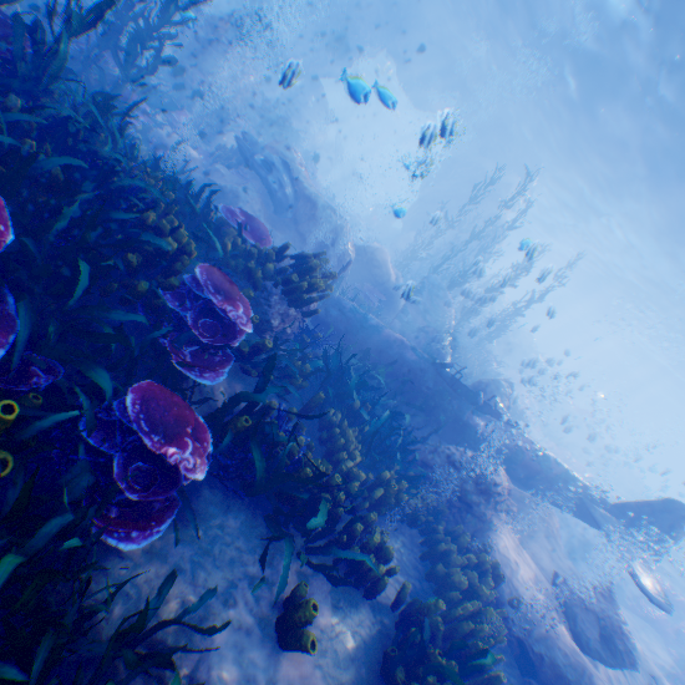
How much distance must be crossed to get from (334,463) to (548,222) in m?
41.5

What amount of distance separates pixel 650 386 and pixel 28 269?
78797 millimetres

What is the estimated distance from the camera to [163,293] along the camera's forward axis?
4625 millimetres

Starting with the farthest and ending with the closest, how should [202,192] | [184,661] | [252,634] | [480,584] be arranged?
[202,192] → [480,584] → [252,634] → [184,661]

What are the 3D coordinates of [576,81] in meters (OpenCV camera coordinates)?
(10.63, -11.89, 18.19)

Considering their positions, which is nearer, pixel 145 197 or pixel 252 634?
pixel 252 634

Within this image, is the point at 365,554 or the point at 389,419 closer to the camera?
the point at 365,554

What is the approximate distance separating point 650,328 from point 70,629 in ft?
157

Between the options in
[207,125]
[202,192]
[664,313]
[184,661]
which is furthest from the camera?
[664,313]

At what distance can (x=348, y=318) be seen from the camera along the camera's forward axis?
33.1 ft

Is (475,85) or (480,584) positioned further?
(475,85)

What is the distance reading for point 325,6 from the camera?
26429 mm

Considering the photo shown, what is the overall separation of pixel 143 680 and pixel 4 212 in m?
3.53

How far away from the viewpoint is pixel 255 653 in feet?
11.6

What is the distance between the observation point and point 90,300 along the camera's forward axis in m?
4.19

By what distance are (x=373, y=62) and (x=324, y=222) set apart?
4793 cm

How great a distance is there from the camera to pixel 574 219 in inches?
1283

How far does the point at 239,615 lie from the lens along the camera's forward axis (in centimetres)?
365

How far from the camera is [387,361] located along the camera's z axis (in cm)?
995

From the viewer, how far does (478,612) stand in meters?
5.40

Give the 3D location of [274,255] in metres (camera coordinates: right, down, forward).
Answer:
(-1.16, -1.47, 6.75)

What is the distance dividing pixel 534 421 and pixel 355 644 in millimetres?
26403

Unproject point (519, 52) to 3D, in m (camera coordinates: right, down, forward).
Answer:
(8.97, -14.66, 20.17)
